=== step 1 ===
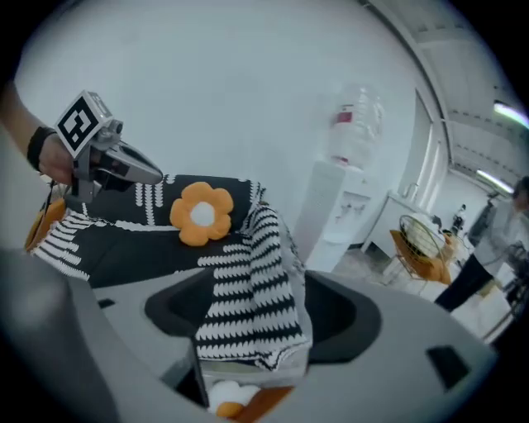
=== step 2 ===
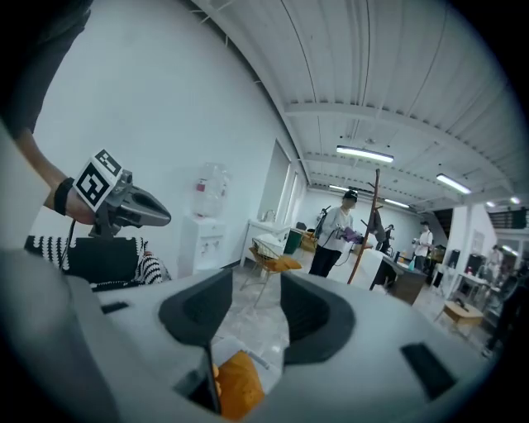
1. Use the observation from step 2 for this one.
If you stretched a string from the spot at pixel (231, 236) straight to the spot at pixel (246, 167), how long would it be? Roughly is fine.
37 inches
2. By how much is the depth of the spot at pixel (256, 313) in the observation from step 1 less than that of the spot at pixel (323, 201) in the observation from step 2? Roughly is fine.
185 inches
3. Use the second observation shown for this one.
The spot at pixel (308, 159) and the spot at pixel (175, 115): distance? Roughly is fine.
152 inches
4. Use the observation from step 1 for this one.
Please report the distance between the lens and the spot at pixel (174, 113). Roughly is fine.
19 inches
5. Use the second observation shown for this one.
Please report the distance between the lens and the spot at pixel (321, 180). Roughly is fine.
188 inches
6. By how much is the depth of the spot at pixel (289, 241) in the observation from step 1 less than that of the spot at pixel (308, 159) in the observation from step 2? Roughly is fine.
128 inches
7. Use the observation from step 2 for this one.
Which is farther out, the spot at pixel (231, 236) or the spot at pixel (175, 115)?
The spot at pixel (231, 236)
